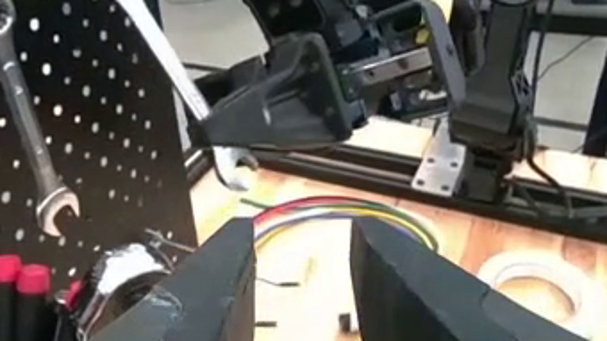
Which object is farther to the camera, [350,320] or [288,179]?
[288,179]

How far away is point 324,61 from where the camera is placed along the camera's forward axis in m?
0.301

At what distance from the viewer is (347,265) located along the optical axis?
0.660 metres

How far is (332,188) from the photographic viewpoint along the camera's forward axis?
0.778m

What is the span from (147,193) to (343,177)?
1.309 feet

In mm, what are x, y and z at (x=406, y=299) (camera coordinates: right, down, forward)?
(13, 17, 79)

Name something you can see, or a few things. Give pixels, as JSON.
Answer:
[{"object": "wrench", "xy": [157, 43]}]

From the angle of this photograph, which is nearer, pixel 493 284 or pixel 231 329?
pixel 231 329

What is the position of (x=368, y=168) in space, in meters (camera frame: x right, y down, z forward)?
(0.086, -0.003, 0.799)

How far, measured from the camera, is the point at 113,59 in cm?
35.7

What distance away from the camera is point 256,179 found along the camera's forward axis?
805 millimetres

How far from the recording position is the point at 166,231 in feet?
1.488

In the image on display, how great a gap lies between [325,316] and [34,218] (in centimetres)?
35.2

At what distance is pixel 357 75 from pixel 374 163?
1.663 feet

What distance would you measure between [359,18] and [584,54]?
9.797ft

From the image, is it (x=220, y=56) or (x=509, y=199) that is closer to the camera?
(x=509, y=199)

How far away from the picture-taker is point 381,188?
2.503ft

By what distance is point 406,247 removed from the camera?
93 millimetres
